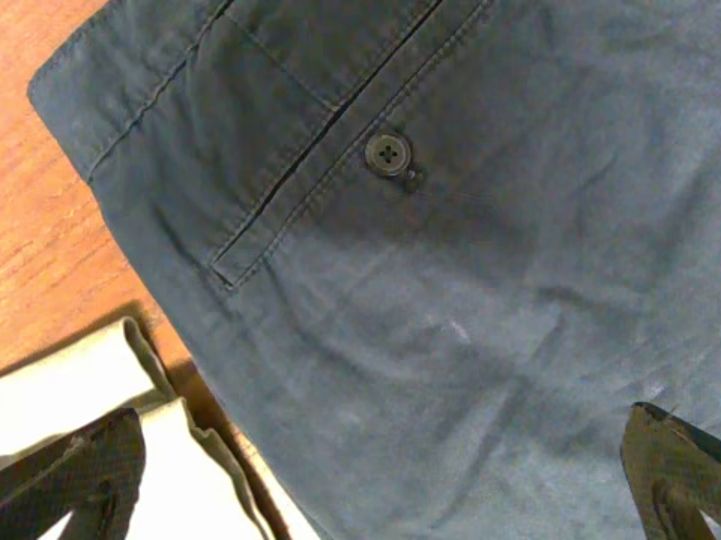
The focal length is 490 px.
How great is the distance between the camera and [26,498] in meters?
0.071

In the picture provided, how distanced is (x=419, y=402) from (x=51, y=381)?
14.6 centimetres

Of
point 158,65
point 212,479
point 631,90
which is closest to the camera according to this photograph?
point 631,90

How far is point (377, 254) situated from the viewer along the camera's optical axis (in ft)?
0.548

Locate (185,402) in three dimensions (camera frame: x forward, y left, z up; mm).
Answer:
(193, 68, -52)

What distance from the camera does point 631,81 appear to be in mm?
151

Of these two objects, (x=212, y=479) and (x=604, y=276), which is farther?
(x=212, y=479)

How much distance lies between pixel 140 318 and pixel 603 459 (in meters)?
0.176

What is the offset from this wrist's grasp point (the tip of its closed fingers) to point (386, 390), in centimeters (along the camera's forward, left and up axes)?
(7.4, -0.6, -0.7)

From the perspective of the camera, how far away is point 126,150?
0.176 metres

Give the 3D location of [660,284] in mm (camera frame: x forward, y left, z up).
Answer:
(152, -96, -5)

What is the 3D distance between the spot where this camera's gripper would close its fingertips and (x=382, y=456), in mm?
81

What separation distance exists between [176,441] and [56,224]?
9.8 cm

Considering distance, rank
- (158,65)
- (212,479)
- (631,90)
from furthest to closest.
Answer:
(212,479) > (158,65) > (631,90)

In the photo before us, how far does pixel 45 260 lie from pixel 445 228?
0.514ft

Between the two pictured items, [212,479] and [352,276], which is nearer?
[352,276]

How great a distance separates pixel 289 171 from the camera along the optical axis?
169 mm

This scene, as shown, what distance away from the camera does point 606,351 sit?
6.17 inches

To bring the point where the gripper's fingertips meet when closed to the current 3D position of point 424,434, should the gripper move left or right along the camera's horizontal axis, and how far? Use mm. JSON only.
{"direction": "right", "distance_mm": 19}

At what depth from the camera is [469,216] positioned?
0.531 ft

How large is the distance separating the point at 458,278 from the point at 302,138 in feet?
0.234

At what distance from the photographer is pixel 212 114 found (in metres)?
0.171

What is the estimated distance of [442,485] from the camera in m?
0.167

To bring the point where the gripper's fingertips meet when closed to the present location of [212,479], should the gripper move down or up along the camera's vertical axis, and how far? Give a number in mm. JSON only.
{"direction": "down", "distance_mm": 47}

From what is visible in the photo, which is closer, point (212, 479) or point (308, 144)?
point (308, 144)

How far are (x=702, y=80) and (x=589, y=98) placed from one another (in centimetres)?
3.4

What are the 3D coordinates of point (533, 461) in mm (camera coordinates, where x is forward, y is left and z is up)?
(162, -59, -65)
